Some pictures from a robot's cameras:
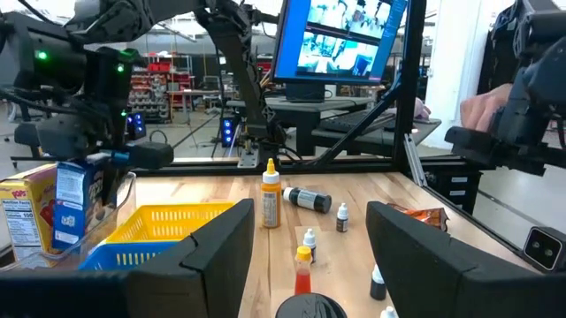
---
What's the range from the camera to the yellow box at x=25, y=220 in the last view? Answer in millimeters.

around 334 millimeters

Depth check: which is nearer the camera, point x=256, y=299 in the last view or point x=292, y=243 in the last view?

point x=256, y=299 in the last view

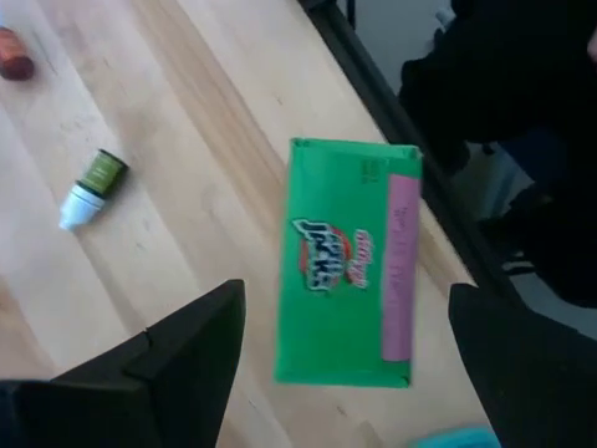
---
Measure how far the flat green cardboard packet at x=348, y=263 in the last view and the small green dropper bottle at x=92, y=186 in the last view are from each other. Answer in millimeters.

around 166 millimeters

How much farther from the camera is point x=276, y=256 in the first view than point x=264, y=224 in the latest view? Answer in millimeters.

99 millimeters

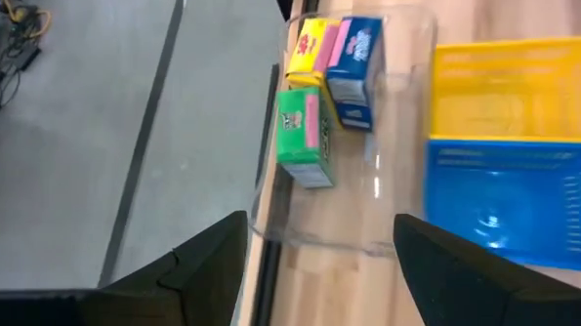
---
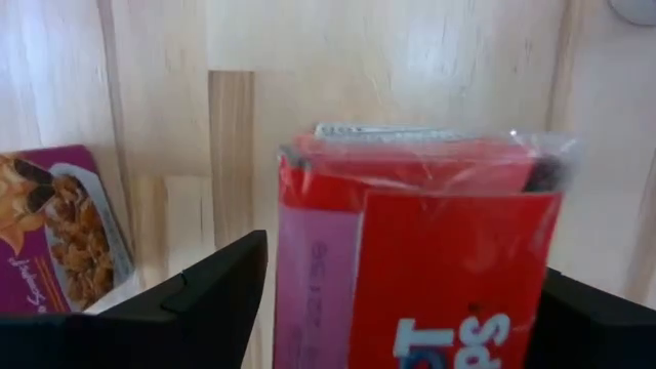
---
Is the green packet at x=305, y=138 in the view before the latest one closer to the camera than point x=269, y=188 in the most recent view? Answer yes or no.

no

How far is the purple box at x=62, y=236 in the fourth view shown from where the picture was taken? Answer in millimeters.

around 141 millimeters

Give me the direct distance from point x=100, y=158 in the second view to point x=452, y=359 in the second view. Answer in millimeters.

around 230 millimeters

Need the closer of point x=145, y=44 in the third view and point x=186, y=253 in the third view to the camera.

point x=186, y=253 in the third view

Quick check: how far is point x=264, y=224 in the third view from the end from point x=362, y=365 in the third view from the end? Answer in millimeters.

around 137 millimeters

